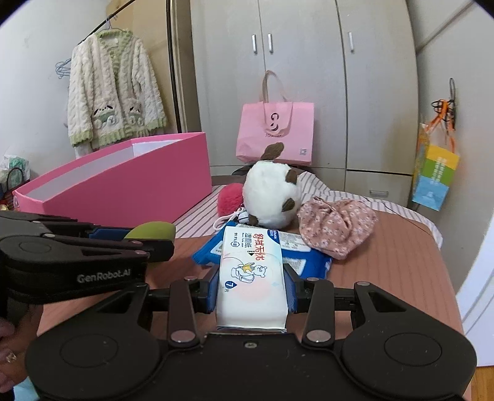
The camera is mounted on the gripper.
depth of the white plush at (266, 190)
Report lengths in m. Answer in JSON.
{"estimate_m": 0.253}

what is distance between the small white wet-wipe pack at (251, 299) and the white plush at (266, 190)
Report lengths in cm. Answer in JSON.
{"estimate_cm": 15.9}

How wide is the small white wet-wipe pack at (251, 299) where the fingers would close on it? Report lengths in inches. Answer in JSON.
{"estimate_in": 1.4}

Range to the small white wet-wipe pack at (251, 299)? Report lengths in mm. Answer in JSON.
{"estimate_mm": 113}

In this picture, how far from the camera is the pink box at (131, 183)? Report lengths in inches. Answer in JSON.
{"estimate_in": 9.2}

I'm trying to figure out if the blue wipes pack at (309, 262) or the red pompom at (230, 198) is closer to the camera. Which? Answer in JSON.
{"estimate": "blue wipes pack"}

